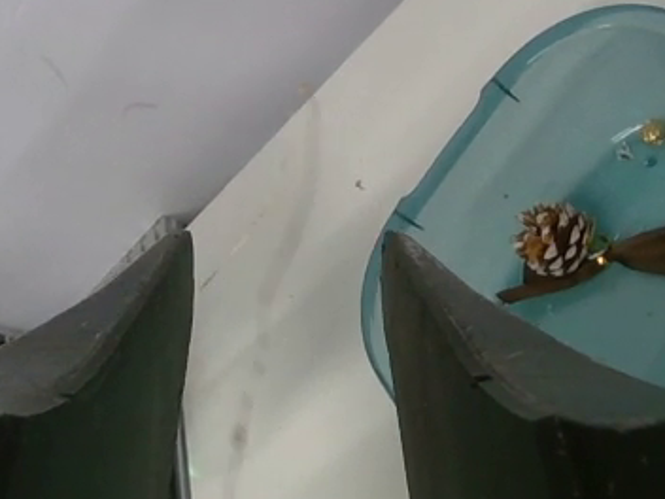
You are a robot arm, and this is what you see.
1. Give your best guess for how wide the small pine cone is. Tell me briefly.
I'd say 4.1 cm.
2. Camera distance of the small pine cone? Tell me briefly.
About 42.2 cm from the camera.
